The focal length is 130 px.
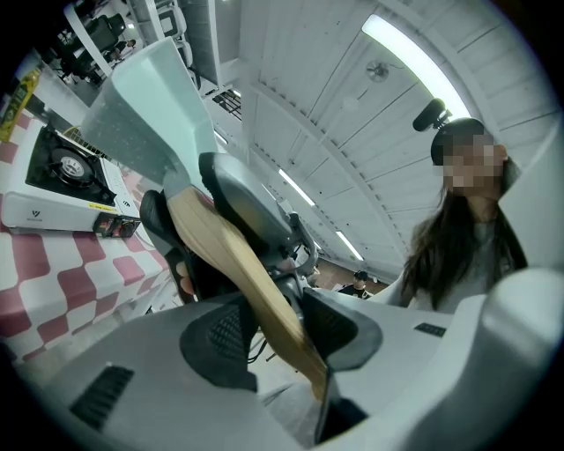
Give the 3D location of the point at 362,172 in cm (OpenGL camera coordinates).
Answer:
(134.3, 89.6, -193.1)

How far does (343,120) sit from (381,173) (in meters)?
0.956

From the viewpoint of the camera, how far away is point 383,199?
198.9 cm

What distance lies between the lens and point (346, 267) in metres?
4.537

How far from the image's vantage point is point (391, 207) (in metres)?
1.955

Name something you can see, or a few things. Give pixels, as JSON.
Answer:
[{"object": "stove", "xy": [63, 180]}, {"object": "pan", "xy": [150, 105]}, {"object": "handle", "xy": [238, 273]}]

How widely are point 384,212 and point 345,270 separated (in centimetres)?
337.1

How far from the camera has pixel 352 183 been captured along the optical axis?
6.900 ft

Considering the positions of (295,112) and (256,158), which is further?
(256,158)

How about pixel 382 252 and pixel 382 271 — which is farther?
pixel 382 271

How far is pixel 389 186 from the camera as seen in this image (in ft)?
5.635

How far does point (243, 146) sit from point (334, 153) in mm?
3203

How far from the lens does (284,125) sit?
229.8cm

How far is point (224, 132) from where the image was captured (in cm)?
403.9

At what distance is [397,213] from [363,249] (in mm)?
2093

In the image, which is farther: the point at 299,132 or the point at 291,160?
the point at 291,160

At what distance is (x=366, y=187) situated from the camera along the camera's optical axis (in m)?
2.053

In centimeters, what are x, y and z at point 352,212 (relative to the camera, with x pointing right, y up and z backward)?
(166.9, 31.4, -294.7)
